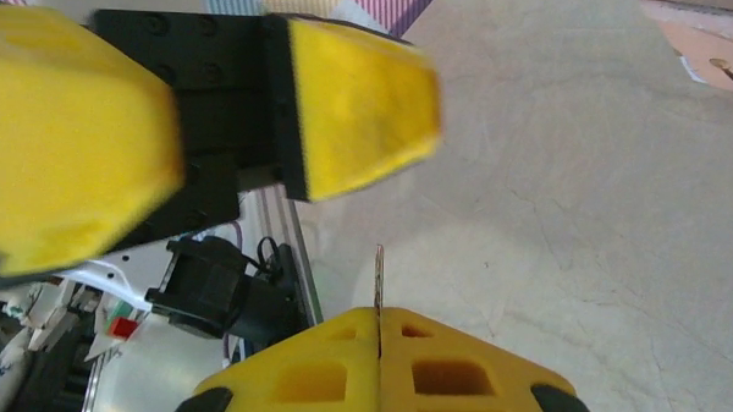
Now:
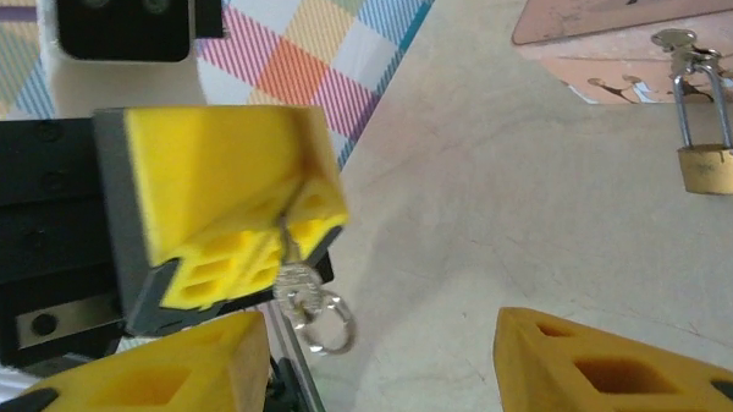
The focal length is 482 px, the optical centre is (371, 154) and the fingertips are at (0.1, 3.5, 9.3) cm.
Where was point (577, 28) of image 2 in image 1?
out of view
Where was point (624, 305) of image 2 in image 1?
[672, 315]
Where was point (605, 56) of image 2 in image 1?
out of view
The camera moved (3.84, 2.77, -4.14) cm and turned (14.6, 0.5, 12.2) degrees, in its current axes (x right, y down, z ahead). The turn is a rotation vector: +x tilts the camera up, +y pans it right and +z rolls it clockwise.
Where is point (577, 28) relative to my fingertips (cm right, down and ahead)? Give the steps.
Same point in image 1: out of view, so can't triangulate
Estimated depth ≈ 29.5 cm
Right of the camera = (x − centre x) × depth / focal length = (577 − 371) × 29.5 / 482 = 12.6 cm
Down from the camera = (y − centre y) × depth / focal length = (28 − 154) × 29.5 / 482 = -7.7 cm
From the fingertips = (right, down, depth) − fingertips = (12.6, -7.7, 29.5) − (0.1, 3.5, 9.3) = (12.5, -11.2, 20.2) cm
If I closed now, would that point be between the fingertips? no
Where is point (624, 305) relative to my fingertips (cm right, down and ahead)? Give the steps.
Same point in image 1: (672, 315)
Lens distortion: small
Corrected for the turn = (672, 315) rotated by (-14.6, -0.5, -12.2) degrees = (743, 386)
Disparity in x = 743 − 624 = 119 px
Pixels from centre = 743 − 371 = 372 px
Depth = (focal length × move right − pixels from centre × move ahead) / disparity = (482 × 3.84 − 372 × (-4.14)) / 119 = (1850.88 − (-1540.08)) / 119 = 3390.96 / 119 = 28.5 cm
Right of the camera ≈ 15.1 cm
Down from the camera ≈ 9.0 cm
From the fingertips = (right, down, depth) − fingertips = (15.1, 9.0, 28.5) − (0.1, 3.5, 9.3) = (15.0, 5.5, 19.2) cm
If I closed now, would that point be between the fingertips? no
